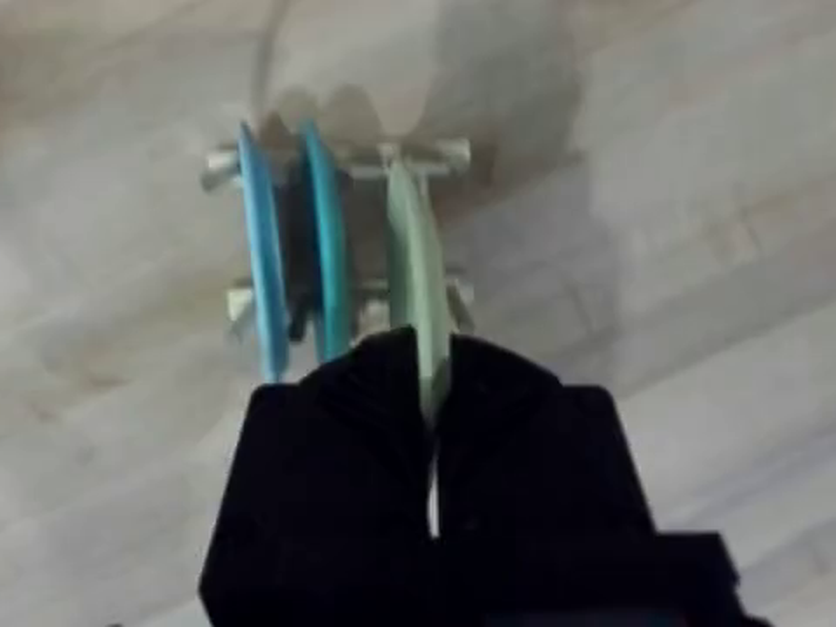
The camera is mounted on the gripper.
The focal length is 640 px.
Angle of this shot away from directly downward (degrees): 16 deg
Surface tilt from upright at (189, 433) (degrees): 90 deg
